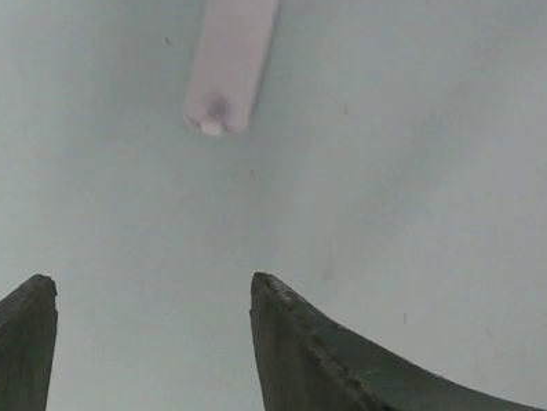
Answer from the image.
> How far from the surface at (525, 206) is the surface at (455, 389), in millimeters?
It comes to 178 millimeters.
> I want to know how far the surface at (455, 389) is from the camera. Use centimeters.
Looks like 8.4 centimeters.
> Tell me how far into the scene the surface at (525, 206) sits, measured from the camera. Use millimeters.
The camera is 246 millimeters from the surface at (525, 206).
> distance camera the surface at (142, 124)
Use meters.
0.248 meters from the camera.
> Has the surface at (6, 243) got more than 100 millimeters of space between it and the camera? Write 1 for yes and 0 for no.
1
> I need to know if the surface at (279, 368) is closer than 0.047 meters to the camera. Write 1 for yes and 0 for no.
0
